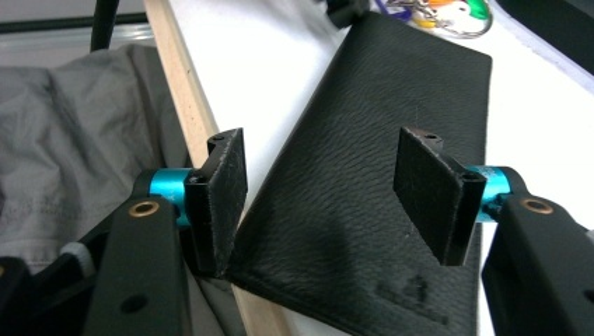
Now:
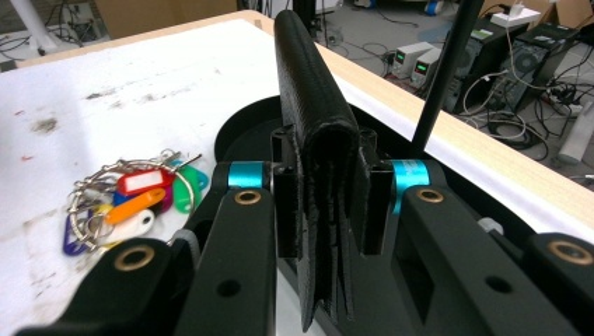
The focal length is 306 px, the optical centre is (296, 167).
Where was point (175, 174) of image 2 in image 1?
out of view
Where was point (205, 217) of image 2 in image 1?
on the gripper
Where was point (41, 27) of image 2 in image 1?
out of view
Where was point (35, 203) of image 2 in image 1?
out of view
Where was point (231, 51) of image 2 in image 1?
out of view
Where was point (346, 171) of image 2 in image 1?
moved
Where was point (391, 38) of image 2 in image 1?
out of view
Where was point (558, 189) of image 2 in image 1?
out of view
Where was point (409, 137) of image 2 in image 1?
out of view
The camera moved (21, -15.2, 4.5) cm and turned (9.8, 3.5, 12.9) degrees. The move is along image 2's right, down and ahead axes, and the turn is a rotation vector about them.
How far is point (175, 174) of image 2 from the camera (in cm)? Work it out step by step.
In image 1: out of view, so can't triangulate
Estimated depth ≈ 26.5 cm
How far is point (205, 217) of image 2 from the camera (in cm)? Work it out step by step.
In image 1: it moves with the camera, so can't triangulate
Estimated depth ≈ 7.8 cm
